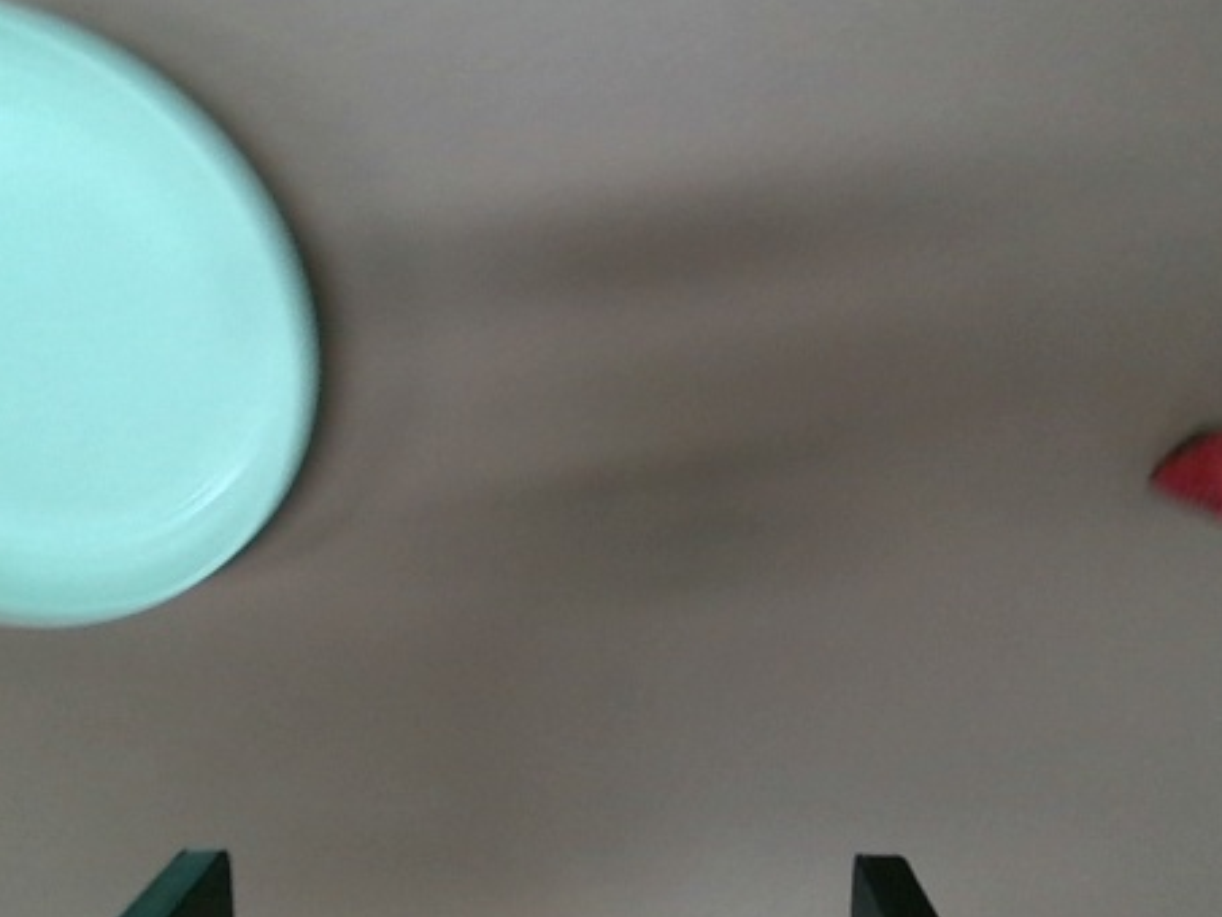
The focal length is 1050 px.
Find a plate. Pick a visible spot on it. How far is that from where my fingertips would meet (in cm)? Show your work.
Where the fingertips would meet: pixel (545, 876), depth ~ 16.4 cm
Plate: pixel (144, 550), depth ~ 36.4 cm
Ahead = object depth - fingertip depth = 36.4 - 16.4 = 20.0 cm
Right of the fingertips ~ -15.2 cm
Down from the fingertips ~ -3.8 cm
Straight-line distance = sqrt(ahead**2 + right**2 + down**2) = sqrt(20.0**2 + (-15.2)**2 + (-3.8)**2) = 25.4 cm
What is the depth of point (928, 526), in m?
0.38
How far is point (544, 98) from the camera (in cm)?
32.2
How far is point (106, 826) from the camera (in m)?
0.43
